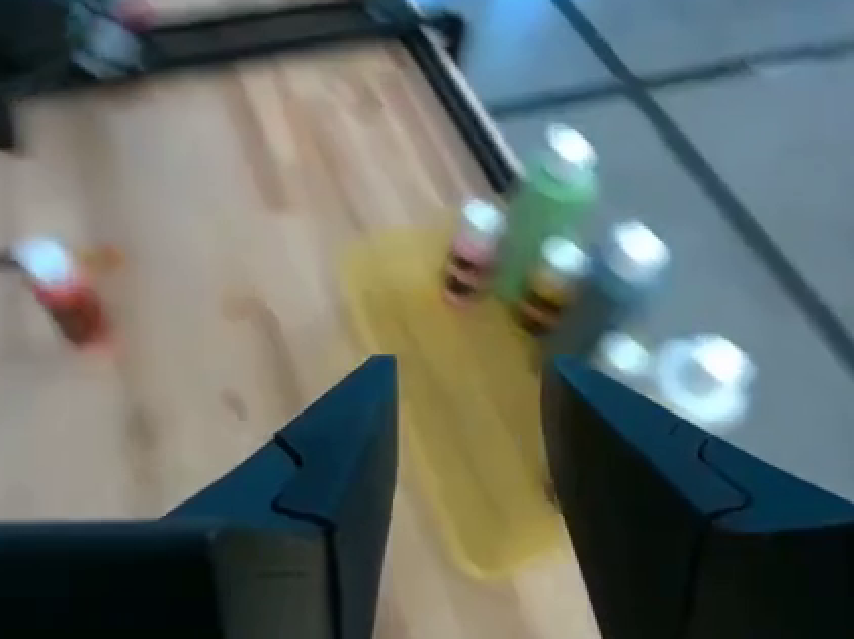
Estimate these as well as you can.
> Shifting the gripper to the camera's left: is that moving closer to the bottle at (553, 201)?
no
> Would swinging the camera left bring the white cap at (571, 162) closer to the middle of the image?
no
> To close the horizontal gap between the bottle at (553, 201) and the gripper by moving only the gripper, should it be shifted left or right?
right
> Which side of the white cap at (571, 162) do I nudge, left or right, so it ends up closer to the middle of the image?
right
